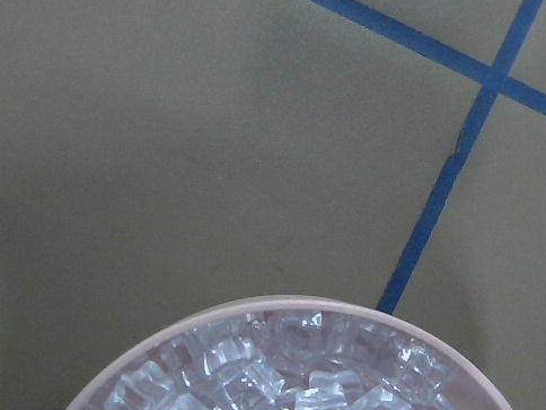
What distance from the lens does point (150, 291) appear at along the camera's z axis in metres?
0.276

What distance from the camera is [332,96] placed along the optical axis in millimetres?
276

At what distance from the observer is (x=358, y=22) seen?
274 millimetres

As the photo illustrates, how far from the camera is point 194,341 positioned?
217 mm

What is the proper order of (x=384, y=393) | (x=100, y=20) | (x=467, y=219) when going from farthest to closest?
(x=467, y=219) → (x=100, y=20) → (x=384, y=393)

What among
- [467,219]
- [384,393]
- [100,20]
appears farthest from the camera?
[467,219]

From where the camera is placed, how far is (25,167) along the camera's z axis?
0.875 feet

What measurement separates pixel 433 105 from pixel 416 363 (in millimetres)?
137

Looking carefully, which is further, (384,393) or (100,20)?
(100,20)

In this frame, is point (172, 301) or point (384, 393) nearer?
point (384, 393)

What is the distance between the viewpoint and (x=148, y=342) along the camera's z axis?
180mm

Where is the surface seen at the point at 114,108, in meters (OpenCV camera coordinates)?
(-0.081, -0.049, 0.268)

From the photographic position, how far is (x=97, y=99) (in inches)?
10.51

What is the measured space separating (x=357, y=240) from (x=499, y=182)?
0.274 ft

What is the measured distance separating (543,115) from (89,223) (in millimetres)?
249

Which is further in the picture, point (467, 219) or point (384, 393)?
point (467, 219)

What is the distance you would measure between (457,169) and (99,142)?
19.0 centimetres

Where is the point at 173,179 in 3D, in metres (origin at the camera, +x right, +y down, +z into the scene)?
(-0.052, -0.014, 0.273)

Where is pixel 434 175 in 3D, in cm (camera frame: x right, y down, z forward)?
(8.7, -1.6, 28.3)

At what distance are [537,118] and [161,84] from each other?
0.659 ft

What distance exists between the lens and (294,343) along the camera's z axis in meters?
0.229

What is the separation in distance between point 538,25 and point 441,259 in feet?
0.439

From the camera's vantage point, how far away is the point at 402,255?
0.936 ft
